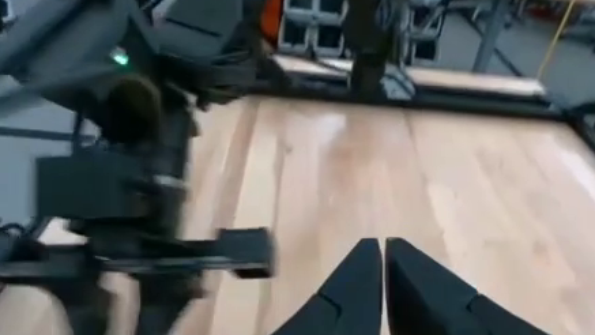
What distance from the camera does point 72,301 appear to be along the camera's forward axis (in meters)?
0.265

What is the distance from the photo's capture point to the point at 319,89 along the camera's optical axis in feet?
2.379

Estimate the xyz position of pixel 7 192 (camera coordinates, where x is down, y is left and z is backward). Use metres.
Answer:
(0.095, 1.067, -1.723)

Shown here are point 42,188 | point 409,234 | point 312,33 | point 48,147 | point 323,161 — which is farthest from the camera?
point 312,33

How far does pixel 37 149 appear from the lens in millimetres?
1959

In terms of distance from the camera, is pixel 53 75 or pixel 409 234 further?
pixel 409 234

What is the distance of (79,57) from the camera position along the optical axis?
23.9cm

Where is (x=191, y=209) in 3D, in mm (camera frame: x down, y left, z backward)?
(46, 116, -502)

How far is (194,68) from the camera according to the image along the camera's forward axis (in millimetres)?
308

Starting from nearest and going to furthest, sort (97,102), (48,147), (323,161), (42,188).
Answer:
(42,188)
(97,102)
(323,161)
(48,147)

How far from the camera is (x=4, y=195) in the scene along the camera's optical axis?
1.715 m

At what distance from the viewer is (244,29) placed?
34.0cm

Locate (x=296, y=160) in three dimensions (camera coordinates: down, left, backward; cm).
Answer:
(-1.0, 0.0, -59.2)

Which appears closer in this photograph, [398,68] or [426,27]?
[398,68]

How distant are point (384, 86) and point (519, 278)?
1.288 ft

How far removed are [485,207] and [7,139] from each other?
2081mm

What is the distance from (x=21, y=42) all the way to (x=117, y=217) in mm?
105

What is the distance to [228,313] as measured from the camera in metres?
0.393

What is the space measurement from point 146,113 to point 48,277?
0.110 metres

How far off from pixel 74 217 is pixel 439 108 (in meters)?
0.625

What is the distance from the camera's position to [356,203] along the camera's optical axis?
0.528 m

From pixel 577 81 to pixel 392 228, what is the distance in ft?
10.278

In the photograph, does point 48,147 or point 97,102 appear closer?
point 97,102
